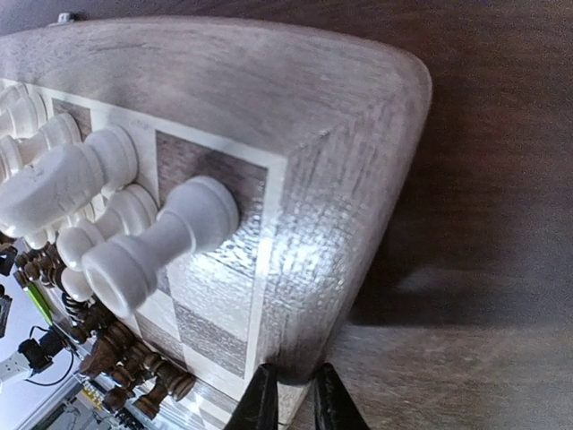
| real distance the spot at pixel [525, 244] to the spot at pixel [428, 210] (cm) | 3.0 |
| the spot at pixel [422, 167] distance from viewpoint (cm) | 6.8 |
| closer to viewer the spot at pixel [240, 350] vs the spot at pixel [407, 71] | spot at pixel [407, 71] |
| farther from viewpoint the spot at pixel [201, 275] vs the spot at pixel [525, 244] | spot at pixel [201, 275] |
